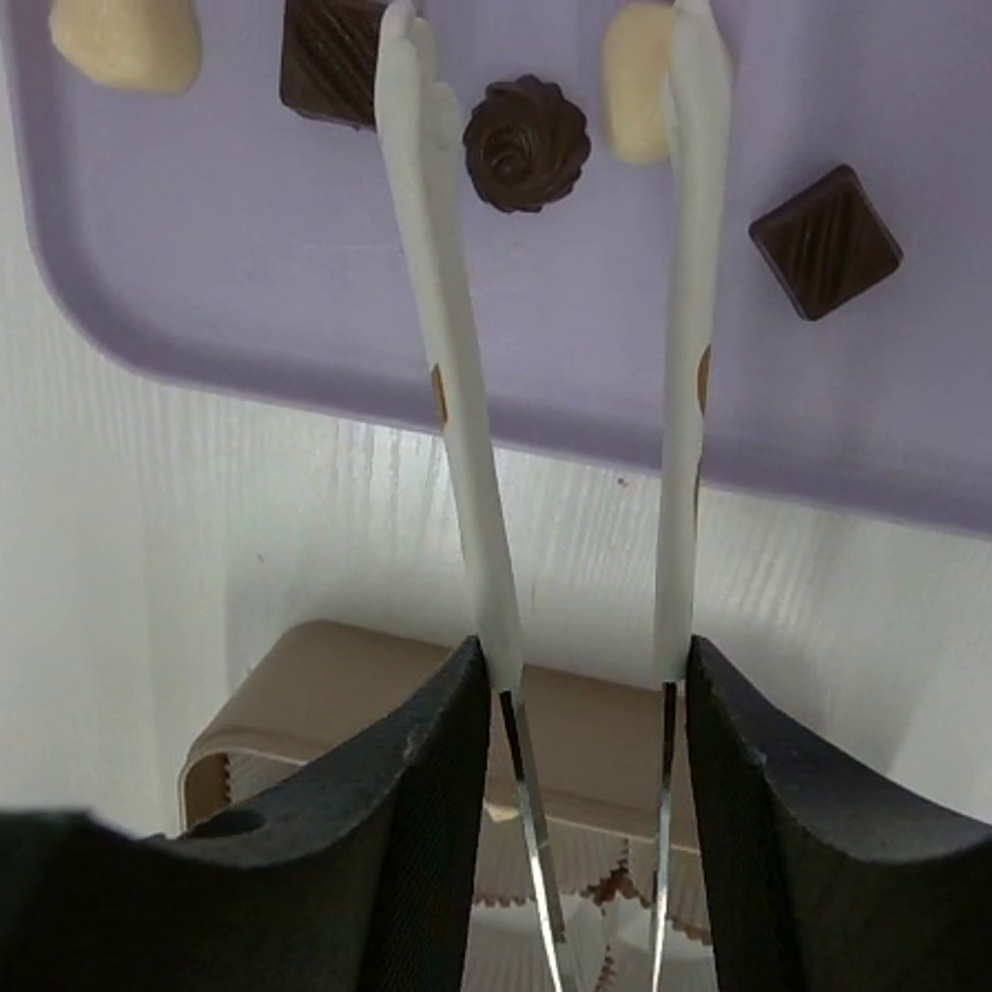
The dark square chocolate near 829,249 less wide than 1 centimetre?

No.

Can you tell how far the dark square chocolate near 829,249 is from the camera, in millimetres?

193

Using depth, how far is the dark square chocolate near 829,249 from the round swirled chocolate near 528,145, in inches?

2.8

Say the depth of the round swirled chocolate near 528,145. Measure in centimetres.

18.9

